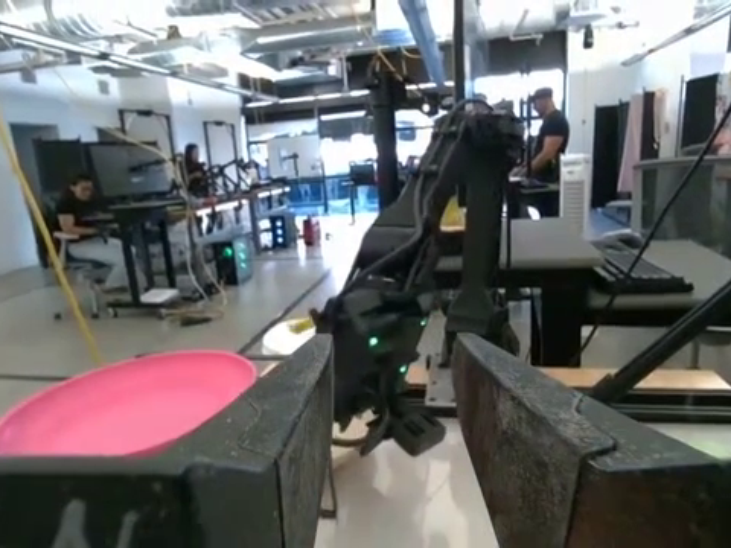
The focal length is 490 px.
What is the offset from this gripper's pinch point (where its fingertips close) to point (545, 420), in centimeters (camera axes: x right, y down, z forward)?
(1.8, 0.0, -4.3)

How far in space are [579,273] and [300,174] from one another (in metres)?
4.712

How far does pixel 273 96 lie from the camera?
5358mm

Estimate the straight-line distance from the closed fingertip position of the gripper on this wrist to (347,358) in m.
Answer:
0.353

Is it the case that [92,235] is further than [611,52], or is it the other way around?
[611,52]

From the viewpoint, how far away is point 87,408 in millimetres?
397

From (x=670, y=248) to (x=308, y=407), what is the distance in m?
1.464

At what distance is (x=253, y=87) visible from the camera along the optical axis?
211.38 inches

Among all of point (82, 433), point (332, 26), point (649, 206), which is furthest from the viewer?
point (332, 26)

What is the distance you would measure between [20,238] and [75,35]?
2.481m

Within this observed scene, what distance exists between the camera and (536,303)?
100.2cm

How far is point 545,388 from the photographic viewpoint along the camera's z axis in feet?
0.255

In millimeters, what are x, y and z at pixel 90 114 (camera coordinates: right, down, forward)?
(-2992, -1731, 5251)

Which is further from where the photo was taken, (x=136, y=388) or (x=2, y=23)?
(x=2, y=23)

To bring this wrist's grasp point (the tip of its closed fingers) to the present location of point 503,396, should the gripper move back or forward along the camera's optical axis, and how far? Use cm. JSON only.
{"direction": "back", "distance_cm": 3.1}

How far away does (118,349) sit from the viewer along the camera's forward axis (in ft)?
10.812

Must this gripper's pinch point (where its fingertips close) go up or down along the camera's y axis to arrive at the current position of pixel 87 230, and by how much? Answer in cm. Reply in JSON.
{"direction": "up", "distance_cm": 36.8}

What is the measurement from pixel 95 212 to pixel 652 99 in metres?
5.282

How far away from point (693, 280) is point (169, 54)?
5.380 meters

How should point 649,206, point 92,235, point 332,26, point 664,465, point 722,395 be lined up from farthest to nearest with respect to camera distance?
point 332,26
point 92,235
point 649,206
point 722,395
point 664,465

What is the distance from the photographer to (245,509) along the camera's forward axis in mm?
48

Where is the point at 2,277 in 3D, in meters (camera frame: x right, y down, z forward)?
(-4.089, 0.042, 5.373)

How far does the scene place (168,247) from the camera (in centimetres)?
424.7

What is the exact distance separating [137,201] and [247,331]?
157.2 cm

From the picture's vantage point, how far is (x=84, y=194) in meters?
3.894

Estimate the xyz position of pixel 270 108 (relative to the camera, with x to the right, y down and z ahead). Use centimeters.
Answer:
(-105.3, -181.9, 541.0)

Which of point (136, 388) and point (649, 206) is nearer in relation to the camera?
point (136, 388)
